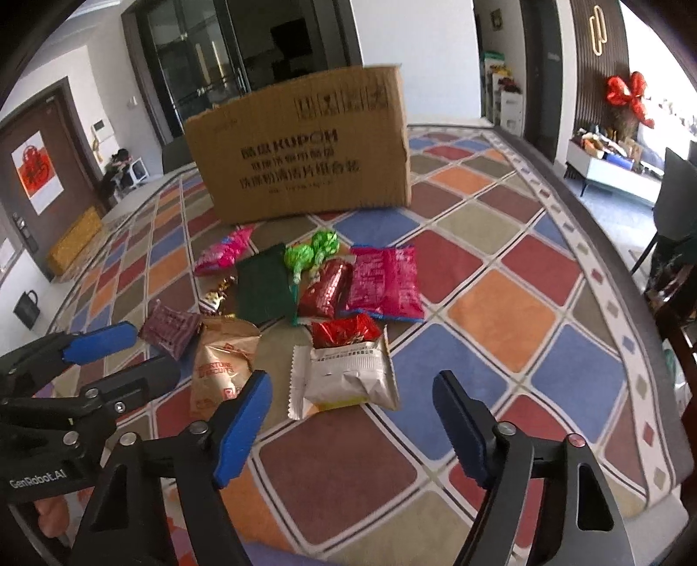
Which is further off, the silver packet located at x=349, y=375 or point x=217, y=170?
point x=217, y=170
